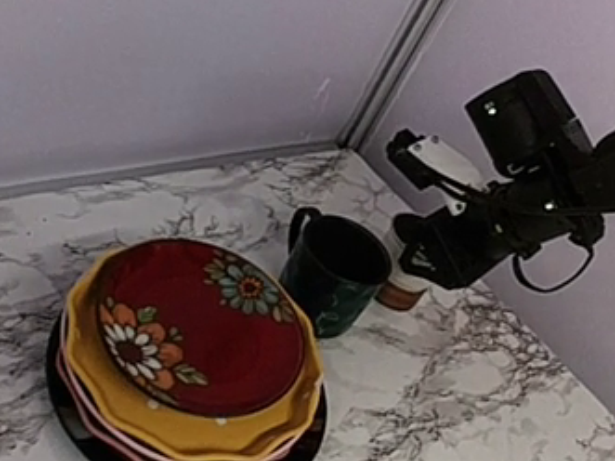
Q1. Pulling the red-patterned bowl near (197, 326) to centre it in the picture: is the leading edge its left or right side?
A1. right

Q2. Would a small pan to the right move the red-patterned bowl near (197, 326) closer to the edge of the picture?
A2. yes

